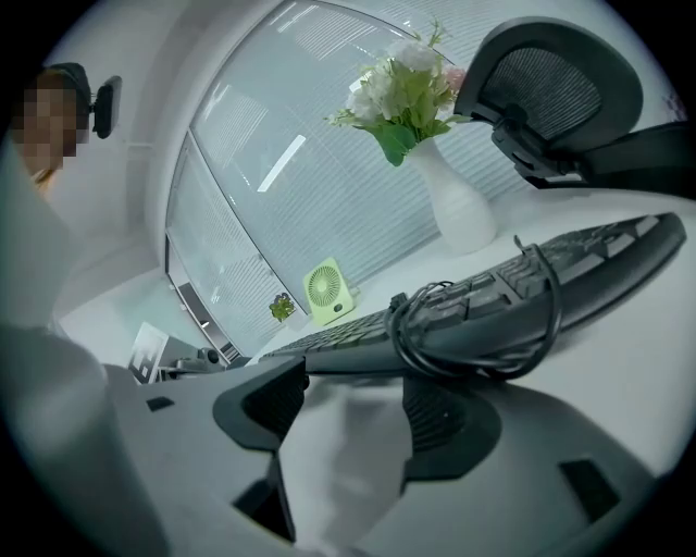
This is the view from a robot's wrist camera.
1. Along the viewing direction, how far away is pixel [440, 271] in millimetres? Digits only.
267
2. Along the viewing direction, how far away is pixel [262, 213] in millimetres? Digits only.
652
3. Along the viewing direction, how far away is pixel [219, 259] in millimetres? Digits only.
883
4. Along the viewing direction, how far away is pixel [358, 271] in millimetres? Digits only.
615
5. Along the viewing direction, how far away is pixel [262, 307] in millimetres? Digits only.
868
6. Along the viewing direction, how far away is pixel [378, 203] in millimetres? Digits only.
502
7. Give me the range from the camera to pixel [394, 422]. [millimetres] Digits only.
102
